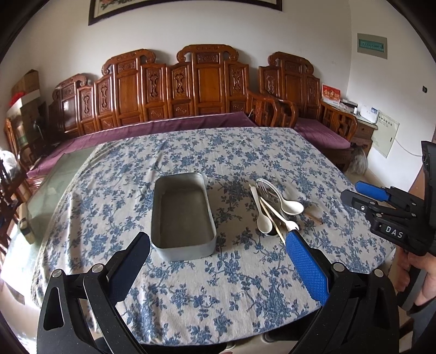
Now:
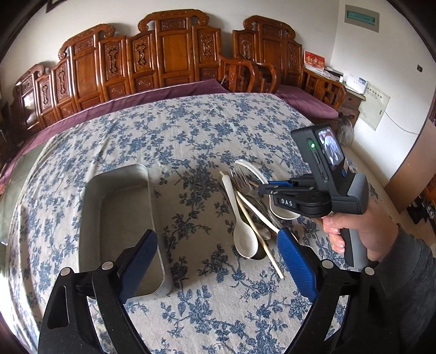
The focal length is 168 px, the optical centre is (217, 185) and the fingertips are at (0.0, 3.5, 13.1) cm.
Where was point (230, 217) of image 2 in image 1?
[255, 212]
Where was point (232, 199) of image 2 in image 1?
[257, 201]
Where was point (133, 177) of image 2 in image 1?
[190, 181]
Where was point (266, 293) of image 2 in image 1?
[277, 260]
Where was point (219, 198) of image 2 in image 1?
[248, 201]
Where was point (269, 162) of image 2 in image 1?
[283, 181]
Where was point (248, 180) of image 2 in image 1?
[268, 191]
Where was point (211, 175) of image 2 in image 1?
[243, 186]
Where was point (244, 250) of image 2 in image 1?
[263, 230]
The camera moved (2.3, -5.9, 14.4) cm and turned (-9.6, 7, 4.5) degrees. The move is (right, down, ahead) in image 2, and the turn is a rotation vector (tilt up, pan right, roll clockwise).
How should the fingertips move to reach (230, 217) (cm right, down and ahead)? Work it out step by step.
Same point in image 1: (255, 212)
Lens distortion: small
Corrected for the turn = (255, 212) rotated by (9.6, -7, -4.5) degrees = (234, 181)
Shift in y = 181 - 217 = -36 px
Pixels from centre = 181 - 185 = -4 px
Depth = (focal length * move down - pixels from centre * move ahead) / shift = (168 * (-5.9) - (-4) * 14.4) / (-36) = (-991.2 - (-57.6)) / (-36) = -933.6 / (-36) = 25.9 cm
Right of the camera = (x - centre x) * depth / focal length = (230 - 217) * 25.9 / 168 = 2.0 cm
Down from the camera = (y - centre y) * depth / focal length = (217 - 185) * 25.9 / 168 = 4.9 cm
Offset = (right, down, depth) - fingertips = (2.0, 4.9, 25.9) - (0.0, 3.5, 13.1) = (2.0, 1.4, 12.8) cm
Between the fingers? no
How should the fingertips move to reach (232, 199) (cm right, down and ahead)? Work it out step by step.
Same point in image 1: (257, 201)
Lens distortion: small
Corrected for the turn = (257, 201) rotated by (9.6, -7, -4.5) degrees = (236, 170)
Shift in y = 170 - 199 = -29 px
Pixels from centre = 170 - 185 = -15 px
Depth = (focal length * move down - pixels from centre * move ahead) / shift = (168 * (-5.9) - (-15) * 14.4) / (-29) = (-991.2 - (-216)) / (-29) = -775.2 / (-29) = 26.7 cm
Right of the camera = (x - centre x) * depth / focal length = (232 - 217) * 26.7 / 168 = 2.4 cm
Down from the camera = (y - centre y) * depth / focal length = (199 - 185) * 26.7 / 168 = 2.2 cm
Offset = (right, down, depth) - fingertips = (2.4, 2.2, 26.7) - (0.0, 3.5, 13.1) = (2.4, -1.3, 13.6) cm
Between the fingers? no
